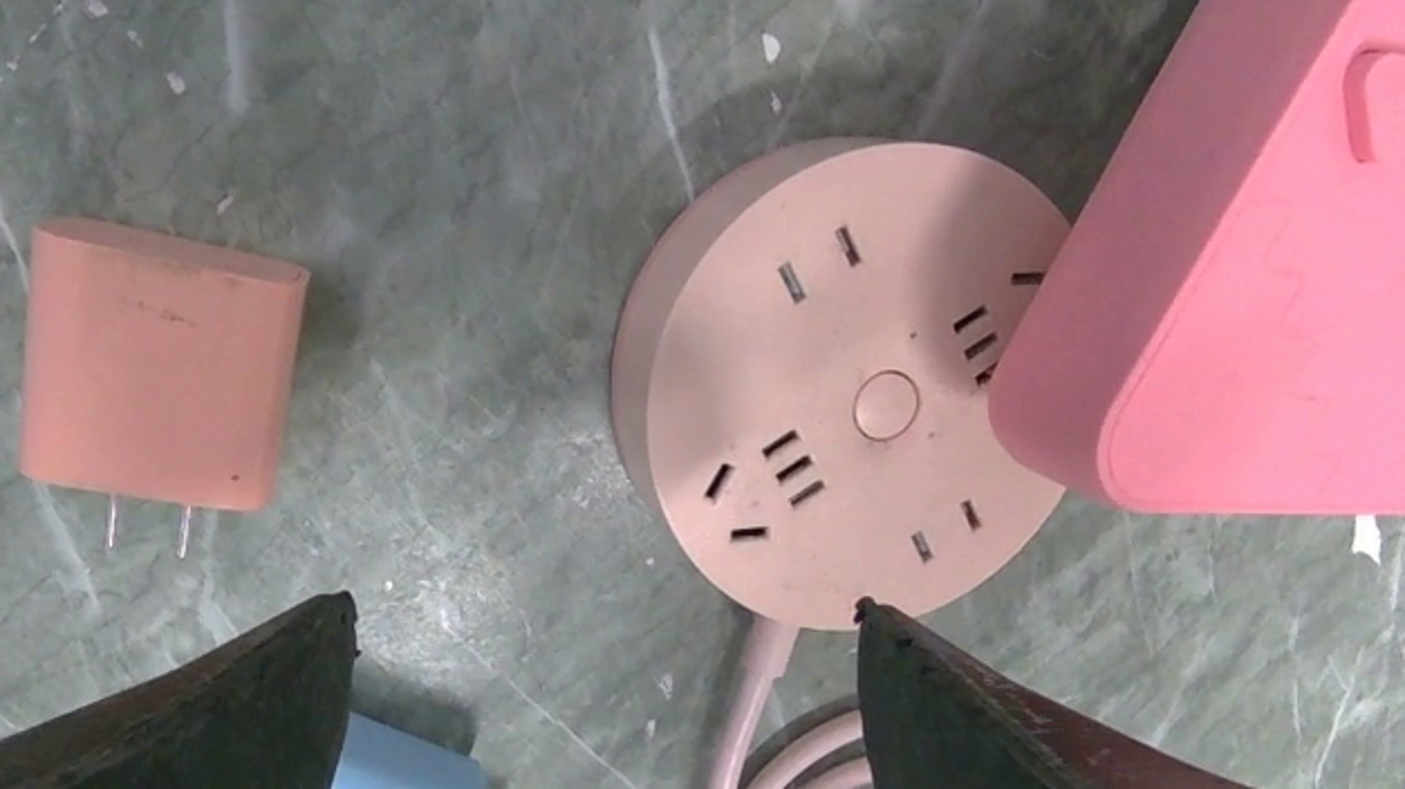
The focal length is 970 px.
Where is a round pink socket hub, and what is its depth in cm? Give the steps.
Location: (832, 290)
Edge pixels: (834, 626), (842, 140)
Size in pixels = √((842 - 834)² + (626 - 140)²) = 486 px
Actual size ≈ 9.9 cm
Distance from the camera = focal length × actual size / size in pixels = 970 × 9.9 / 486 = 19.8 cm
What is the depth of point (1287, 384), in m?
0.156
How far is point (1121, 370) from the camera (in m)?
0.149
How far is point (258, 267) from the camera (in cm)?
16.9
